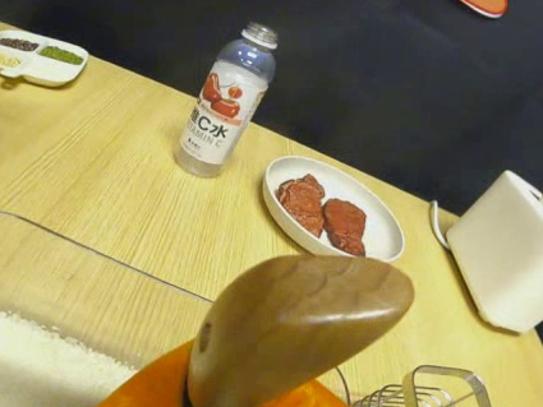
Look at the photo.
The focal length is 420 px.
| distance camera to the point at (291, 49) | 0.631 m |
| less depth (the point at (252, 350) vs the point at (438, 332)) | the point at (252, 350) |
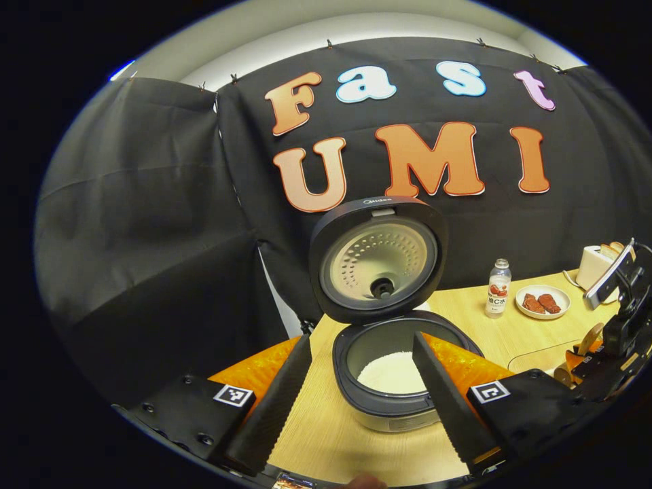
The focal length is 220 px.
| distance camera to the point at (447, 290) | 0.732 m |
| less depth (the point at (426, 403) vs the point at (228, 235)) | the point at (426, 403) |
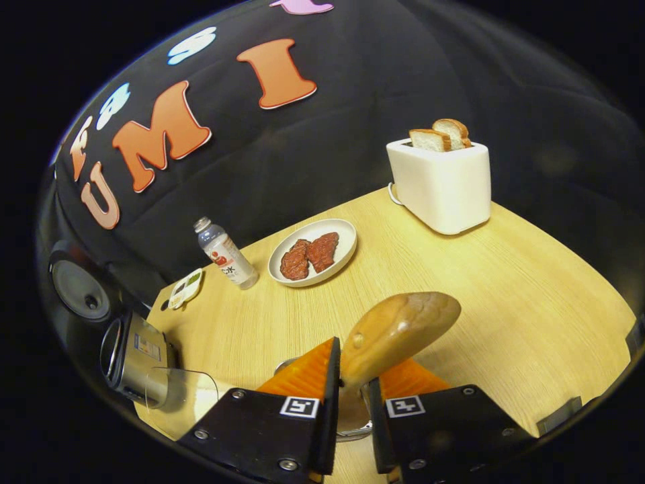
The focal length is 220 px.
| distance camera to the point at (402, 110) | 0.498 m |
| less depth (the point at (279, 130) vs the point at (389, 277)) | the point at (389, 277) |
